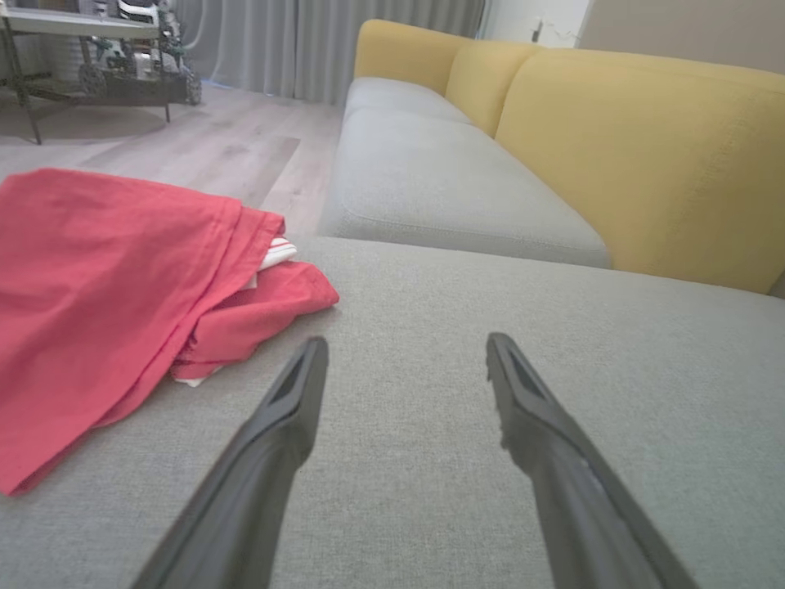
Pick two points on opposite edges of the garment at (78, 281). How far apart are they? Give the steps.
Real size ≈ 15.2 cm
Edges: (15, 175), (147, 395)
Size in the image = sqrt((147 - 15)^2 + (395 - 175)^2) = 257 px
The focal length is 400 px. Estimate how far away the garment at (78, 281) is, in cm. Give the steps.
Depth = focal length * real size / size in the image = 400 * 15.2 / 257 = 23.7 cm
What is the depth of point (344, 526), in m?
0.218
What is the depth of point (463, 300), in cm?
40.8
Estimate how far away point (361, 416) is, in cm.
27.3
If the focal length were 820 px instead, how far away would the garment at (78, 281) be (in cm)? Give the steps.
Depth = focal length * real size / size in the image = 820 * 15.2 / 257 = 48.5 cm
